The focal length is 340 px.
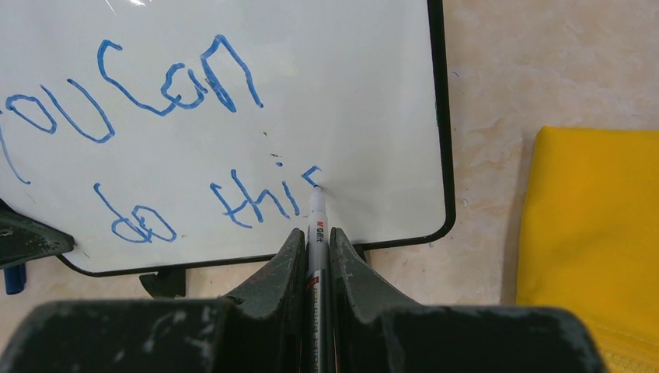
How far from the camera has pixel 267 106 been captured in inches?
6.48

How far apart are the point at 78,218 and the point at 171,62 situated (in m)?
0.150

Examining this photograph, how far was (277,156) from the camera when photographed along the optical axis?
18.3cm

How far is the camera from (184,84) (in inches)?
6.36

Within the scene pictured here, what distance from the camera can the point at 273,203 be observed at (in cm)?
20.4

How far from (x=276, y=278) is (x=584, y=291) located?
0.184 meters

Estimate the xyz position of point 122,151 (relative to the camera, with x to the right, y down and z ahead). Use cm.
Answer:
(-11.9, -2.2, 19.1)

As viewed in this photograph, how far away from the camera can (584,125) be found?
9.39 inches

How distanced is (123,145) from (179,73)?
0.063 meters

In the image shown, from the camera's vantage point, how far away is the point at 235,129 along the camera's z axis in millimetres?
175

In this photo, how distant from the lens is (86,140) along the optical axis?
7.43 inches

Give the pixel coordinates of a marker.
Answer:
[317, 214]

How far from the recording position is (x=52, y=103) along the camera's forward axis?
176 millimetres

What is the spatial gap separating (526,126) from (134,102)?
0.258 meters

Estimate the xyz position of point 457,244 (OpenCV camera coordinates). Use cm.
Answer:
(9.0, 3.9, 23.6)

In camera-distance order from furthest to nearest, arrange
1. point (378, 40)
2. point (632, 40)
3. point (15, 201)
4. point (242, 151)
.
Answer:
point (632, 40), point (15, 201), point (242, 151), point (378, 40)

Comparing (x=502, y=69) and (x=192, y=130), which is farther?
(x=502, y=69)

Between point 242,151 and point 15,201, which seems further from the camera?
point 15,201
